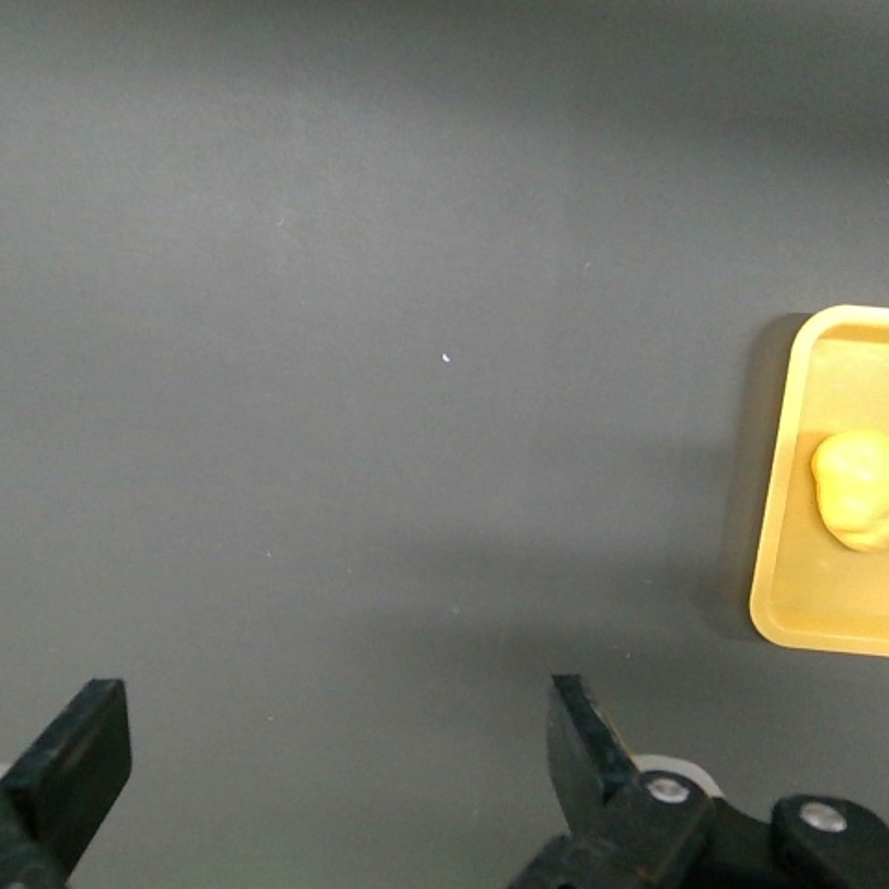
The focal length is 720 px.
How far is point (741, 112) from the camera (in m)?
0.528
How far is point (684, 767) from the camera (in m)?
0.603
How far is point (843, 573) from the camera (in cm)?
57.2
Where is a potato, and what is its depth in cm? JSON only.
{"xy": [865, 489], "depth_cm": 52.7}
